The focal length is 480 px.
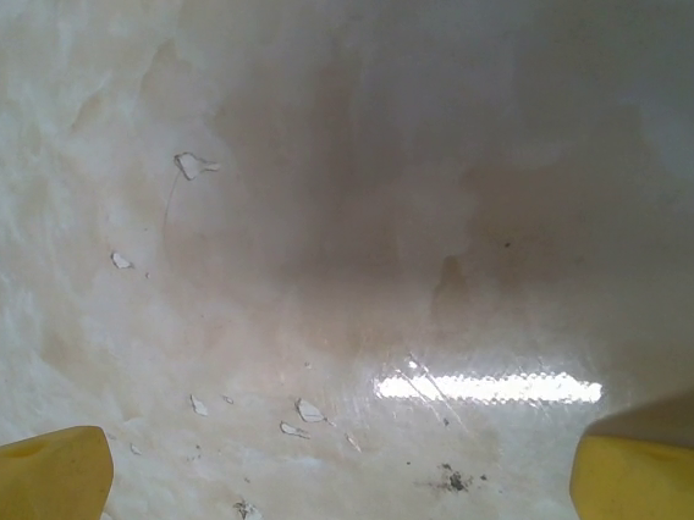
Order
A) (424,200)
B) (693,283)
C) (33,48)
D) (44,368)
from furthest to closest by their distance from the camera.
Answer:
(44,368)
(33,48)
(424,200)
(693,283)

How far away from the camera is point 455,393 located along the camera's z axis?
0.10 m

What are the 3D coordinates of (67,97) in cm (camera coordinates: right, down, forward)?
(-8.8, -5.1, 15.0)

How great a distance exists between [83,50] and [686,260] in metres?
0.16

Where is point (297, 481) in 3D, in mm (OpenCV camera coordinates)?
(-14, 64, 137)

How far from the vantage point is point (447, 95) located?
86 mm

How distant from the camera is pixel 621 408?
3.30 inches

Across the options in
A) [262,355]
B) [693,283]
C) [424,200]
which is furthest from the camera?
[262,355]

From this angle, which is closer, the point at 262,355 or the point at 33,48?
the point at 262,355

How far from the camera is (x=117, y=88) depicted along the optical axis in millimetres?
135

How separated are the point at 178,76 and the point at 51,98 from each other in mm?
63

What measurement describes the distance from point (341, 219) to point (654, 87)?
0.198 feet

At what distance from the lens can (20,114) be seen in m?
0.17

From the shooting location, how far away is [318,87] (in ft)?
0.33

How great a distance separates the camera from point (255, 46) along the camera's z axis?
10.6 centimetres

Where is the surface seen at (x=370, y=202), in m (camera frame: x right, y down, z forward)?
(0.005, -0.012, 0.100)

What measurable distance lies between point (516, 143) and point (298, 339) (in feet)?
0.23

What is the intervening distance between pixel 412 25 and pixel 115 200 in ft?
0.36

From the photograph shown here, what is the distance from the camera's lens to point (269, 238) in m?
0.12

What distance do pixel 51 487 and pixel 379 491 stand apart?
0.248 feet

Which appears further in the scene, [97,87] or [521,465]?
[97,87]

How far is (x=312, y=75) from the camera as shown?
0.10 meters

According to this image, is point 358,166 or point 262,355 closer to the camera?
point 358,166
